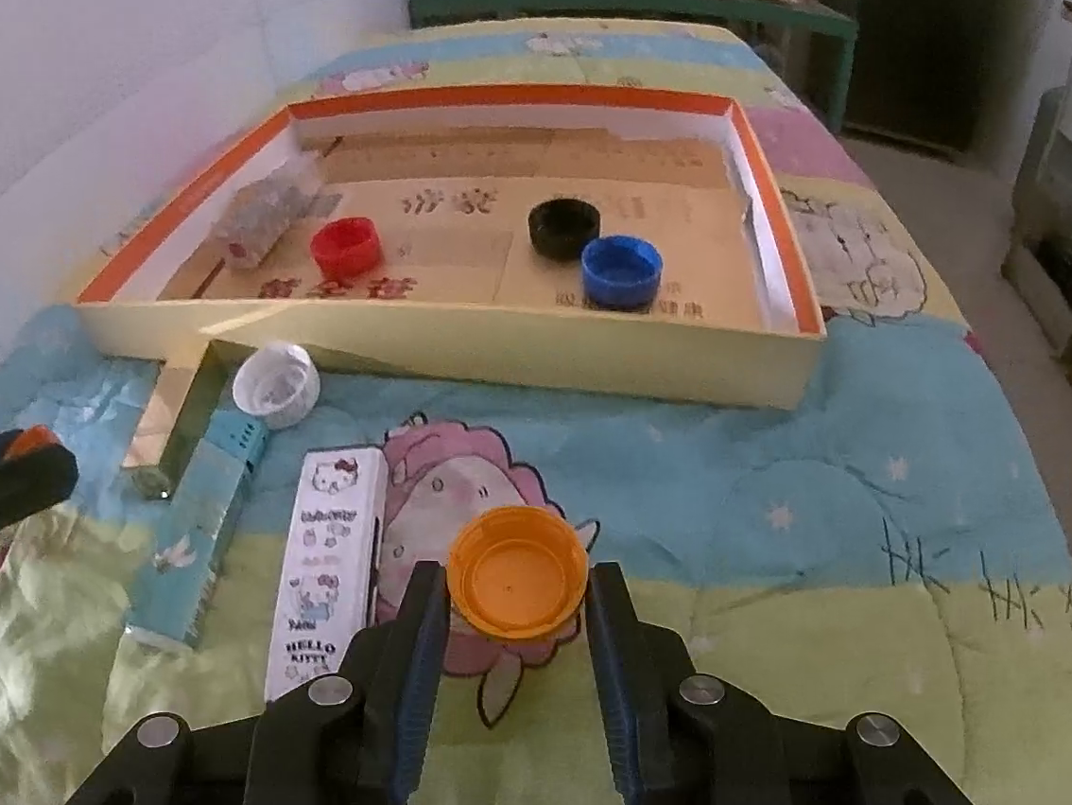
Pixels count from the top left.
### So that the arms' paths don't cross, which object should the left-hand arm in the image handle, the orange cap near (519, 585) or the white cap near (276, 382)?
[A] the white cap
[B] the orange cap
[A] the white cap

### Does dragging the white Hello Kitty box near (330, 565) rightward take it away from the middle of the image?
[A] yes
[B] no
[B] no

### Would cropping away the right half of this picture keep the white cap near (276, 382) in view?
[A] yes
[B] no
[A] yes

